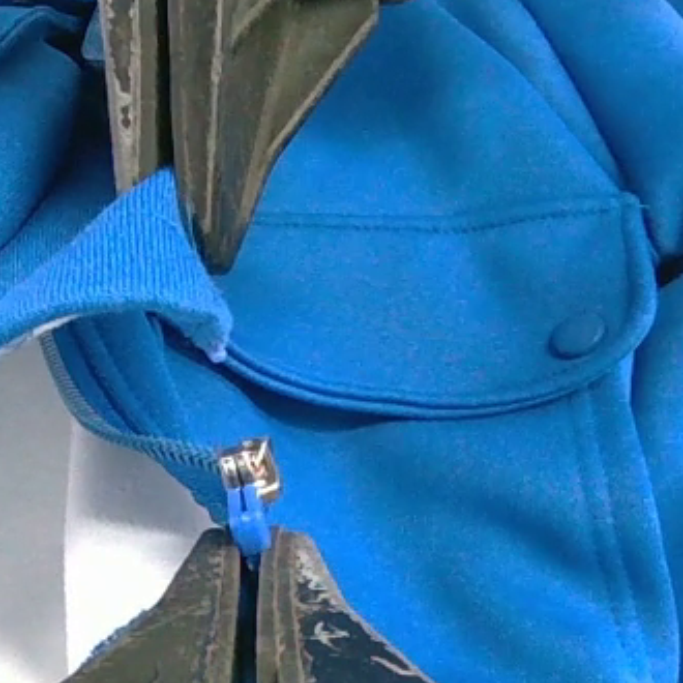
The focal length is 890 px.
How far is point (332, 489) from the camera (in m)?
0.249
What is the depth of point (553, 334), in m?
0.249
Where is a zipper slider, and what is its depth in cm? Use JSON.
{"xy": [249, 462], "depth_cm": 13.1}
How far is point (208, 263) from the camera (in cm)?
14.2
